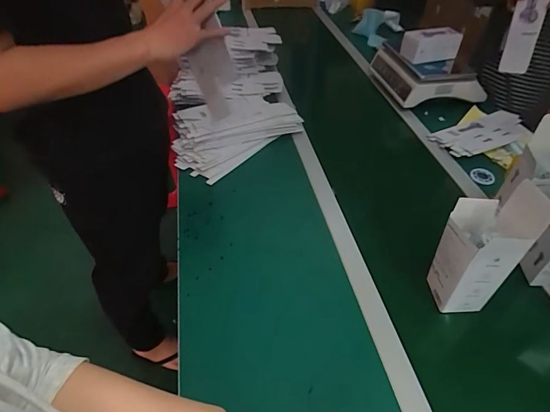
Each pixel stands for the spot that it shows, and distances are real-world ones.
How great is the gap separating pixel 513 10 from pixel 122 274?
1.438 metres

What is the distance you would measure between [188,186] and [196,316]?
316mm

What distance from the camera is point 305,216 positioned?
76.1 centimetres

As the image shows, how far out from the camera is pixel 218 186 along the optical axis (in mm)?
829

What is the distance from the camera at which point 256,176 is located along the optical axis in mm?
859

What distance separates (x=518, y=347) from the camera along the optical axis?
2.322 feet

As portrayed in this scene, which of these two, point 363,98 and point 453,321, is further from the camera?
point 363,98

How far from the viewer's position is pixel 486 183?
2.734ft

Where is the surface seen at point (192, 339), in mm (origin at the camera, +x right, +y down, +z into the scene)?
(-134, 218, 601)

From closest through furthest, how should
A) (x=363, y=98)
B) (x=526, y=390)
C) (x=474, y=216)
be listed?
(x=474, y=216)
(x=526, y=390)
(x=363, y=98)

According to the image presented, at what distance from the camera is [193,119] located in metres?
0.931

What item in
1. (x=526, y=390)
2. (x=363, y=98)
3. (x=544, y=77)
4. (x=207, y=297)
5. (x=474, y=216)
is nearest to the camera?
(x=474, y=216)

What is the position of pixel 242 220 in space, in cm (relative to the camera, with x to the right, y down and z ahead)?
(-6.6, 2.9, 74.6)

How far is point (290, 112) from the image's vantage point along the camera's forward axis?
0.999 m

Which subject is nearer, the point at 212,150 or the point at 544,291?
the point at 544,291

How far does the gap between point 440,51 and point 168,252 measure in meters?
1.264

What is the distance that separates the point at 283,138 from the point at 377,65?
513 millimetres

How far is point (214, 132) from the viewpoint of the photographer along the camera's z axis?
888mm

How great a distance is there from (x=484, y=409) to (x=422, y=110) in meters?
0.816

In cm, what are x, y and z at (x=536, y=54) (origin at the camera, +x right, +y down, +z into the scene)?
(76.9, -44.6, 99.9)

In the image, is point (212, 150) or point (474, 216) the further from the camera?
point (212, 150)

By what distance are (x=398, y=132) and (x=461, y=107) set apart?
0.205 metres

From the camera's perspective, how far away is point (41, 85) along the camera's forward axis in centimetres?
62.2
